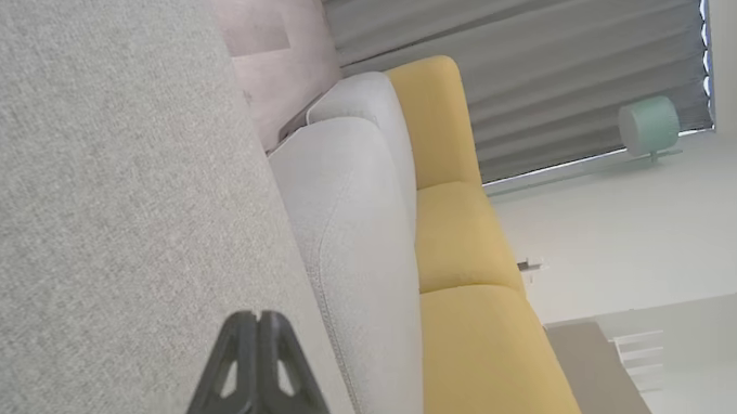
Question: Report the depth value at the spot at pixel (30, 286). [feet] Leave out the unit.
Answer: 0.4

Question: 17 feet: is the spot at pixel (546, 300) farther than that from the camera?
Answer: Nope.

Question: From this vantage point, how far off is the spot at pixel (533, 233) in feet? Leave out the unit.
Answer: 9.4

